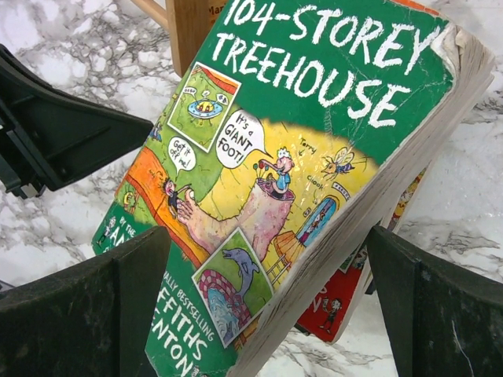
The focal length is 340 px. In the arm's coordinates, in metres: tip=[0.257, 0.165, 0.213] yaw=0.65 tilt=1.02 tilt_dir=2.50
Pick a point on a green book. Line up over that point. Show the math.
Green book: at (331, 86)
Where the gripper would land: (265, 232)
Gap right in the picture: about 0.033 m
Gap up in the picture: about 0.058 m
Picture right, in the arm's axes = (cos(yaw), sin(yaw)) = (cos(0.65), sin(0.65)) = (0.796, 0.605)
Picture up, in the arm's axes = (-sin(yaw), cos(yaw)) = (-0.605, 0.796)
Move = gap right * picture right + gap up * picture up = 0.033 * (0.796, 0.605) + 0.058 * (-0.605, 0.796) = (-0.009, 0.066) m
Goal = tip + move = (0.257, 0.165) + (-0.009, 0.066) = (0.248, 0.231) m
Length of the move = sqrt((-0.009)^2 + 0.066^2) = 0.067 m
Lined up already (within 0.02 m)? 0.067 >= 0.02, so no
